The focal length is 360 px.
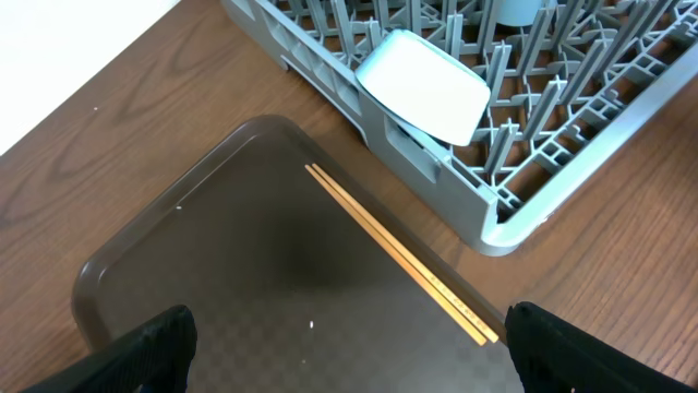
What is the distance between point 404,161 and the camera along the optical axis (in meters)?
0.322

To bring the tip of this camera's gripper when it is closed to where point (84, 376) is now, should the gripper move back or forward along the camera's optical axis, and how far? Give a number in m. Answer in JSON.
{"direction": "back", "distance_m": 0.036}

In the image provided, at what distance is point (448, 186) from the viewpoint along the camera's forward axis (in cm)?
27.3

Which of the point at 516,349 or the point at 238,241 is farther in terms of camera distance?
the point at 238,241

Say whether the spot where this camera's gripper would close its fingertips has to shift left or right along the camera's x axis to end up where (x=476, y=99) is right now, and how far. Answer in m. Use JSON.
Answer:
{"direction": "right", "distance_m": 0.096}

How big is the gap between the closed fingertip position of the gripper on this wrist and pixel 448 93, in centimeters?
21.3

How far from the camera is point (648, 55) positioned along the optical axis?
1.122 feet

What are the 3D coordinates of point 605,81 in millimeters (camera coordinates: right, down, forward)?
(249, -113, 343)

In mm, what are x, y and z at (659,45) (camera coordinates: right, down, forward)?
(314, -155, 358)

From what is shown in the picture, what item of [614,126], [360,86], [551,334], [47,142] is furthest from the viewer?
[47,142]

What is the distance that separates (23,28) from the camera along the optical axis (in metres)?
0.423

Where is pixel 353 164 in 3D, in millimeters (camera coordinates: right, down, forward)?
(2, -35, 377)

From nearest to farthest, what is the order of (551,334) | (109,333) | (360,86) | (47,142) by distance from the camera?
(551,334) → (360,86) → (109,333) → (47,142)

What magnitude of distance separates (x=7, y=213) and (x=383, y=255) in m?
0.479

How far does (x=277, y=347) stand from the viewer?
0.322 meters

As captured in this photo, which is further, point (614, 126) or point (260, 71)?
point (260, 71)

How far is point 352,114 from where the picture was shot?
346 mm

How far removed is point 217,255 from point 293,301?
0.098 m

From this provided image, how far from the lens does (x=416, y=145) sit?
0.946 feet

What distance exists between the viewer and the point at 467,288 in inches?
12.11

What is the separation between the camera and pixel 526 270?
1.010ft

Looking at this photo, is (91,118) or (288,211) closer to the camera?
(288,211)

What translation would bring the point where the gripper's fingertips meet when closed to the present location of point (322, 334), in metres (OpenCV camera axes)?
(-0.025, 0.090, 0.223)

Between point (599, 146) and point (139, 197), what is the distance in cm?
48.1

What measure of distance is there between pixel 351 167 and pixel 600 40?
0.778ft

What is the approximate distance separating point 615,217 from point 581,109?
0.342ft

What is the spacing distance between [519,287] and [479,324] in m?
0.049
